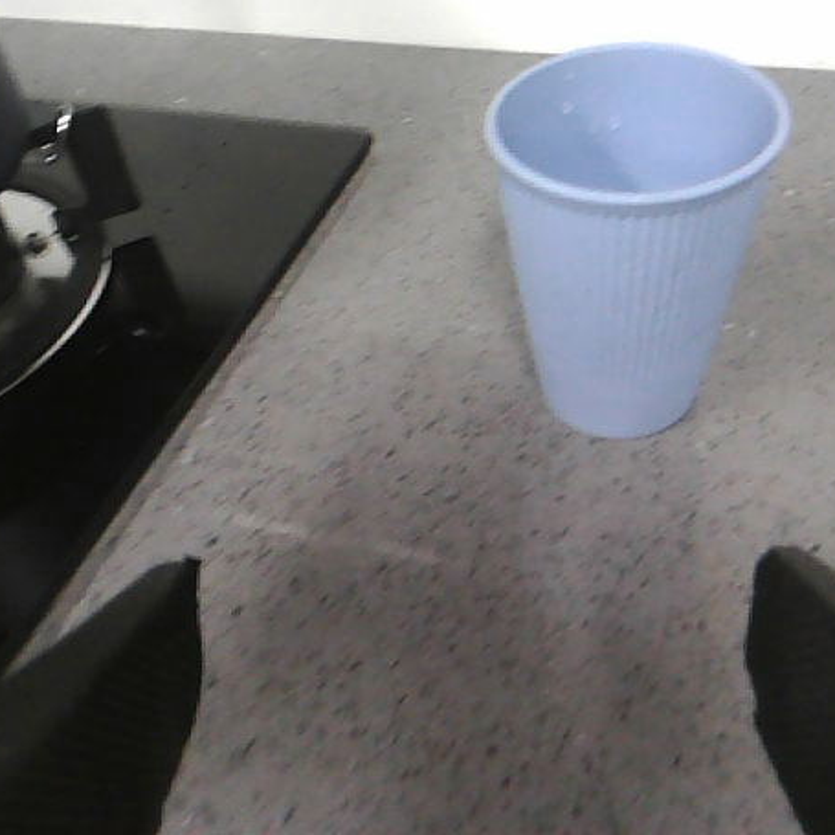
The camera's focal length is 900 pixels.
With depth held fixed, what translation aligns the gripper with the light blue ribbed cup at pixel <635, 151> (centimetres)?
The in-plane displacement between the gripper axis and the light blue ribbed cup at pixel <635, 151> amounts to 5.1 cm to the right and 3.7 cm up.
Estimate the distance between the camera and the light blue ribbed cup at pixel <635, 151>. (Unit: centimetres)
Along the camera's viewing axis, the light blue ribbed cup at pixel <635, 151> is 28.8 cm out.
